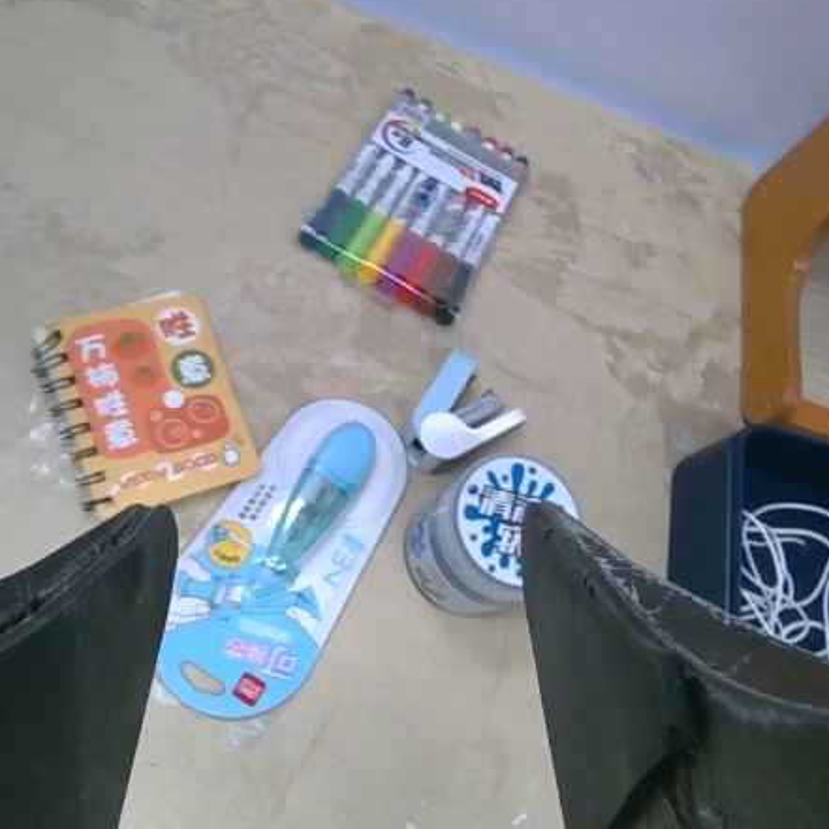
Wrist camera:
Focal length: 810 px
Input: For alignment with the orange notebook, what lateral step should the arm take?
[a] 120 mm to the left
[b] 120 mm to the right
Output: a
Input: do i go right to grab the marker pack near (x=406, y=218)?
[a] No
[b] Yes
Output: b
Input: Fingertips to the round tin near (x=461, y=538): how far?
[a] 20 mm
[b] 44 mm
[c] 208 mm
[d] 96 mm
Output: c
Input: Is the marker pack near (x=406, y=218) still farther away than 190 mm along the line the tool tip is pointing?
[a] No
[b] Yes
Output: b
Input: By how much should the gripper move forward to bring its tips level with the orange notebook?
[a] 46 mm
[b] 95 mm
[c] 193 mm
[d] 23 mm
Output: c
